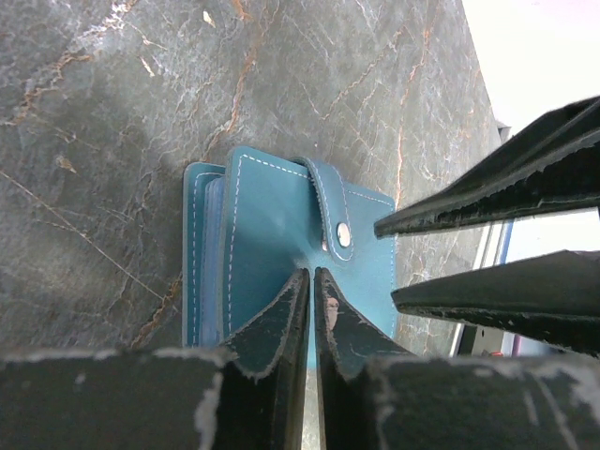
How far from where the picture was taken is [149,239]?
123 millimetres

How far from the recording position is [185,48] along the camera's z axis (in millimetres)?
134

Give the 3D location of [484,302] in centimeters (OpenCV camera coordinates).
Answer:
(5.6, 2.3, 12.0)

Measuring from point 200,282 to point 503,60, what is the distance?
394 millimetres

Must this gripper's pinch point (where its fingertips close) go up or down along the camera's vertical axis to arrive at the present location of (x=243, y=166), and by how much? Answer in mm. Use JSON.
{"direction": "up", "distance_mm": 38}

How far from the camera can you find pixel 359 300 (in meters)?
0.174

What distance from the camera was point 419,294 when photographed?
0.139 m

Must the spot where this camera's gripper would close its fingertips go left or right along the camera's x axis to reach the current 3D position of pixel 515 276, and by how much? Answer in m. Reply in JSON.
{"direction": "right", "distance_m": 0.068}

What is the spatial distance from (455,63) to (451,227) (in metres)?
0.259

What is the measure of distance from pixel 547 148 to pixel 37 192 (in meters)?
0.142

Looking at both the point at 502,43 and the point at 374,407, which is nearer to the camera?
the point at 374,407

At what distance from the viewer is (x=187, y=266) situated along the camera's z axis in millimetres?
128

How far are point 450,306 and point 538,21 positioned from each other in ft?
1.151

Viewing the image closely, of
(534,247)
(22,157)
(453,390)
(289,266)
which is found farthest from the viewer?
(534,247)

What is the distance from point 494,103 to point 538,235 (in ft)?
0.551

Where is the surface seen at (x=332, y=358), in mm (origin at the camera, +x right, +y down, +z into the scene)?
(6, 23, 70)

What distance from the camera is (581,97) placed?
39.2cm

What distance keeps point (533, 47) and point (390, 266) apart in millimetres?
313

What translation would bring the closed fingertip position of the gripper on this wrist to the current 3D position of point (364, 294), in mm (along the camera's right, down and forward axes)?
(25, 11, 27)

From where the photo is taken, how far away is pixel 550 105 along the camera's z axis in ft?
1.343

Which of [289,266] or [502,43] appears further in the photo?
[502,43]

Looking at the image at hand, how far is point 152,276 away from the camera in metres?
0.123

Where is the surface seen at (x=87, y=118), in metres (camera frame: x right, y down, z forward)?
(-0.057, -0.029, 0.111)

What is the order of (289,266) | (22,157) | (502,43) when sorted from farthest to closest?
(502,43) > (289,266) > (22,157)

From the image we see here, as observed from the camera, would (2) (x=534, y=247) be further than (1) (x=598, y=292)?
Yes

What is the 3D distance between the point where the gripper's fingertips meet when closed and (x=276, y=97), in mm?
74

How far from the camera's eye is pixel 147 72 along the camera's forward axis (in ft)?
0.407
